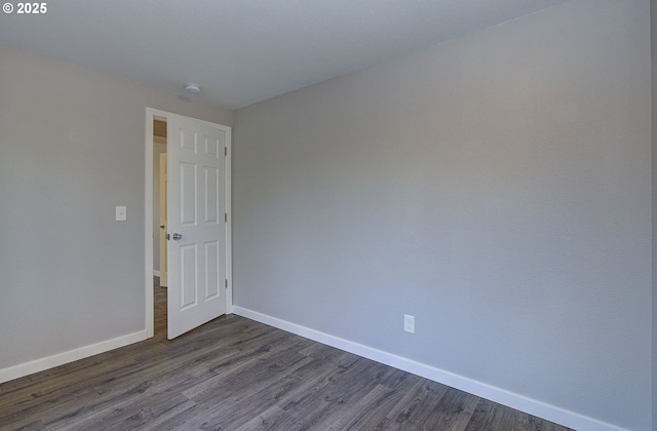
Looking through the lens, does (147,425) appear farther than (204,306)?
No

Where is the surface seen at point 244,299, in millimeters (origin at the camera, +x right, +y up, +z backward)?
(-933, -933, -3445)

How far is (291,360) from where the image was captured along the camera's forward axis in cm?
247

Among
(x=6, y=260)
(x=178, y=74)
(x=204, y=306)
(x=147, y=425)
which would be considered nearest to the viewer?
(x=147, y=425)

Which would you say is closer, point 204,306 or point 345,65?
point 345,65

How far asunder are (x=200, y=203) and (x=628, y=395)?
3.42 m

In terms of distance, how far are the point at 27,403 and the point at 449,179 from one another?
301cm

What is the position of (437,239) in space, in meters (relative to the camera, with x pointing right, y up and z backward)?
(0.75, -0.17, -2.13)

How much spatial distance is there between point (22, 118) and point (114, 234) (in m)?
1.02

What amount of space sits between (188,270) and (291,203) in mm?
1213

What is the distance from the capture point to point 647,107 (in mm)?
1498

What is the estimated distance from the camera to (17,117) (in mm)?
2168

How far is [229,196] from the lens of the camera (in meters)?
3.52

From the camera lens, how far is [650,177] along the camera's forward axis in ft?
4.92

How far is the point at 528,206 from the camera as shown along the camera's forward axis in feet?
5.95

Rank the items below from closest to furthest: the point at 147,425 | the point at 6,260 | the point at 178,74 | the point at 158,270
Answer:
the point at 147,425 → the point at 6,260 → the point at 178,74 → the point at 158,270

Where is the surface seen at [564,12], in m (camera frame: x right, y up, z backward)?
(1.30, 1.12, -1.70)

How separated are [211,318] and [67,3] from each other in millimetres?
2802

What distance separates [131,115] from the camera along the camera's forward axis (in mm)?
2736

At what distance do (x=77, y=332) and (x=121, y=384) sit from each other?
0.70 m

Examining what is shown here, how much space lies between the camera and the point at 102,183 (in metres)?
2.57

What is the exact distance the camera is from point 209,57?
2311 mm

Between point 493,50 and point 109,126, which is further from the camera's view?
point 109,126
